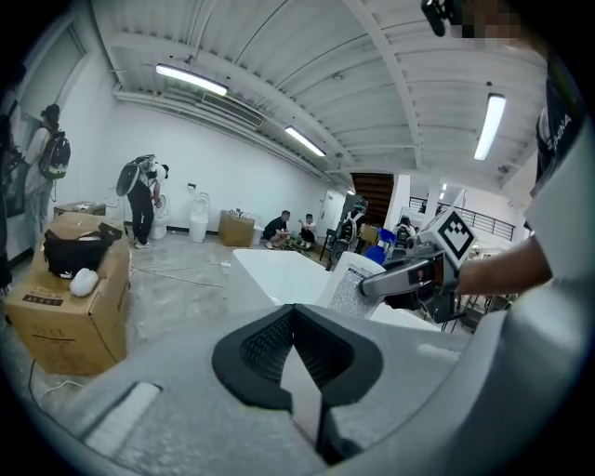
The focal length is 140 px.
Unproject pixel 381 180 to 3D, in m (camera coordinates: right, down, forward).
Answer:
(2.577, -1.625, 3.693)

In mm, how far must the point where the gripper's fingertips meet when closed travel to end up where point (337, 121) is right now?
3228

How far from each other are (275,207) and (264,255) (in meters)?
3.174

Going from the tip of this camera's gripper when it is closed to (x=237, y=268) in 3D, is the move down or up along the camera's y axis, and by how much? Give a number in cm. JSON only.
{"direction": "down", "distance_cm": 19.2}

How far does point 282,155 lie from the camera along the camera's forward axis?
3834mm

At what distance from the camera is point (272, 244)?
3789 millimetres

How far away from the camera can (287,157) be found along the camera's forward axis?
3903mm

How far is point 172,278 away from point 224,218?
1.963 meters

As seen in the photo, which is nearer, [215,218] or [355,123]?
[355,123]

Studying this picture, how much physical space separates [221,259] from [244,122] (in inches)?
113.23

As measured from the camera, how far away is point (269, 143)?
3.113 metres

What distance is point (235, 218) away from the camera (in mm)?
2774

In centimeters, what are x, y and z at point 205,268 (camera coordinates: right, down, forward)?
(-123.7, 46.1, 172.9)

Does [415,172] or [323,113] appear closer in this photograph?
[323,113]

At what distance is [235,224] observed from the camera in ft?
9.158

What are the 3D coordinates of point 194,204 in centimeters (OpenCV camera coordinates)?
(-213.0, -65.3, 257.6)

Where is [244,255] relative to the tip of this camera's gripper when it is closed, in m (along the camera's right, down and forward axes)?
(-0.461, 0.129, 1.104)

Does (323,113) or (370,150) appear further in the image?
(370,150)

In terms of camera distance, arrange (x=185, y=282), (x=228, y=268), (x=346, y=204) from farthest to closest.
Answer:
(x=346, y=204) → (x=228, y=268) → (x=185, y=282)

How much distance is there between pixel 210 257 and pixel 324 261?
2.758 metres

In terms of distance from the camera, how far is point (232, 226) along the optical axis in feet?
9.050

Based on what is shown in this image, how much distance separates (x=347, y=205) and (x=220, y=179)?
11.675 feet

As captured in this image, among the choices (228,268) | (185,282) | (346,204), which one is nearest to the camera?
(185,282)

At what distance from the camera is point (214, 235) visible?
3228 millimetres

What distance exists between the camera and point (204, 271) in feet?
5.355

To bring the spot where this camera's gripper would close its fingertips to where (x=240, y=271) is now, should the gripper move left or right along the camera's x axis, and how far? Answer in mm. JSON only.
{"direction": "left", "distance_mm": 396}

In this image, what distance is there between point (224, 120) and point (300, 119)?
1606 millimetres
